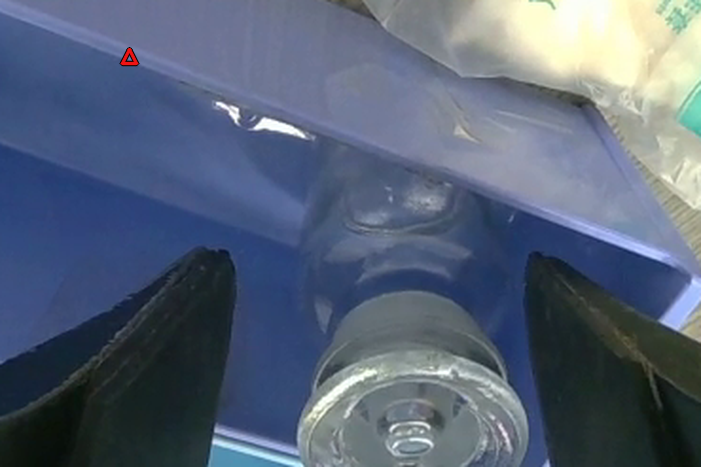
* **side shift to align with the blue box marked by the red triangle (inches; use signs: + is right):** -1.4
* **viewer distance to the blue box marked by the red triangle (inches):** 4.3
